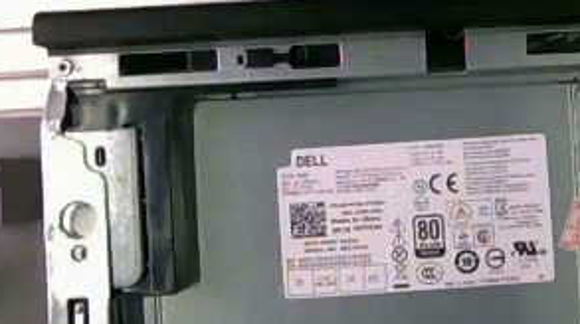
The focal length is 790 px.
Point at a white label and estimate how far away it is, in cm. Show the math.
Pixel: (414, 214)
Edges: (279, 225), (548, 208)
Size in the image = √((548 − 279)² + (225 − 208)²) = 270 px
Physical size ≈ 7.7 cm
Depth = focal length × physical size ÷ size in the image = 790 × 7.7 ÷ 270 = 22.5 cm
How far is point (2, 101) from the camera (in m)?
0.377
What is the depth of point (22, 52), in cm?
37.9
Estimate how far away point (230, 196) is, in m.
0.223
